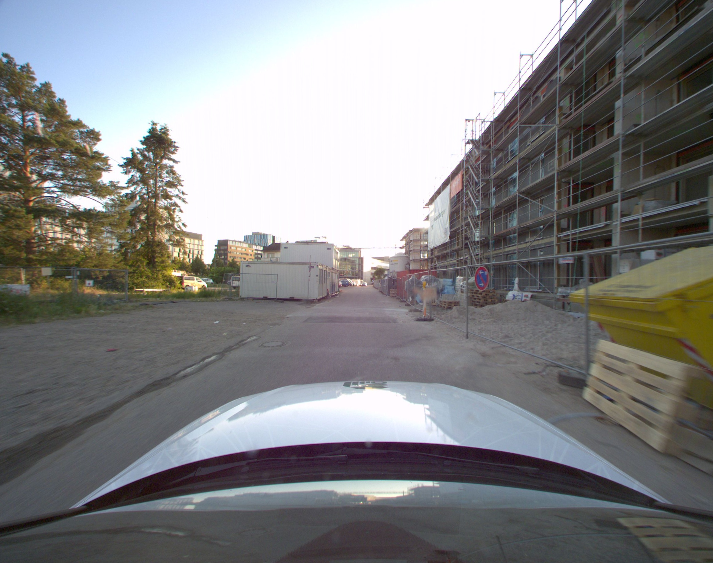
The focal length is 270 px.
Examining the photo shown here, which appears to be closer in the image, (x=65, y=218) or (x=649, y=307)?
(x=649, y=307)

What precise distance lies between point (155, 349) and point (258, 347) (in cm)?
209

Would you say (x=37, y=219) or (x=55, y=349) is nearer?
(x=55, y=349)

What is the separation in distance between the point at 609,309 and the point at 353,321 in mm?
7763

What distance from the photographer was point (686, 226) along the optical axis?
32.8ft

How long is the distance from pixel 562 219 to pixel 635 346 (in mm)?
12549

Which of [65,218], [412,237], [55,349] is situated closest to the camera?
[55,349]

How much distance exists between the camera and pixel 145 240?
31197 millimetres

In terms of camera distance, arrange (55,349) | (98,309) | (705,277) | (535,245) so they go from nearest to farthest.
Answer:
1. (705,277)
2. (55,349)
3. (98,309)
4. (535,245)

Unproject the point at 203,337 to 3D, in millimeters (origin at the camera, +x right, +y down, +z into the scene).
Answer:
(-4162, 1493, 7017)

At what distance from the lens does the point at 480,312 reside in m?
10.9

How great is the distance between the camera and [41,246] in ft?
70.5

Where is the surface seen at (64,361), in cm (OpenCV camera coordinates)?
(-526, 143, 473)

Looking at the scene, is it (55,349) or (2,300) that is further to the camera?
(2,300)

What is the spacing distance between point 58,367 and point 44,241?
25.7 meters

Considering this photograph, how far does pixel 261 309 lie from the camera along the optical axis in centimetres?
1423

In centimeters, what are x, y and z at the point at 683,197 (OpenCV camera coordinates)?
(1235, -311, 1022)

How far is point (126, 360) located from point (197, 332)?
2.81 m

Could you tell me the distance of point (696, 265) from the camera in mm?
3201

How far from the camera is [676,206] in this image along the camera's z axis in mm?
8708

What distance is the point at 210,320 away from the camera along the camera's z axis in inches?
393

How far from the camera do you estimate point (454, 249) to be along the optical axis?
27317 mm

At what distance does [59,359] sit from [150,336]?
2.22m
